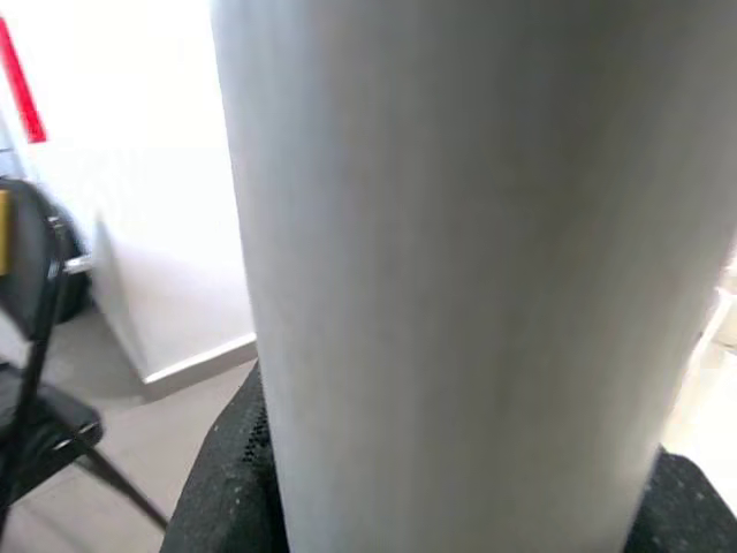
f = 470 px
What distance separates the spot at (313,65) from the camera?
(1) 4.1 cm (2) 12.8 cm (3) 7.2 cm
(1)

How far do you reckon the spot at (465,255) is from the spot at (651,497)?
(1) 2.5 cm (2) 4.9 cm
(2)

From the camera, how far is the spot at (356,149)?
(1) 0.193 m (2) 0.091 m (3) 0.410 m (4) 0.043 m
(4)

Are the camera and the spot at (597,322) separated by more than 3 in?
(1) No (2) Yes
(1)

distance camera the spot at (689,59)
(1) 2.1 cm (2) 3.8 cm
(2)

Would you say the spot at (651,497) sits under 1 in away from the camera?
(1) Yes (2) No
(2)

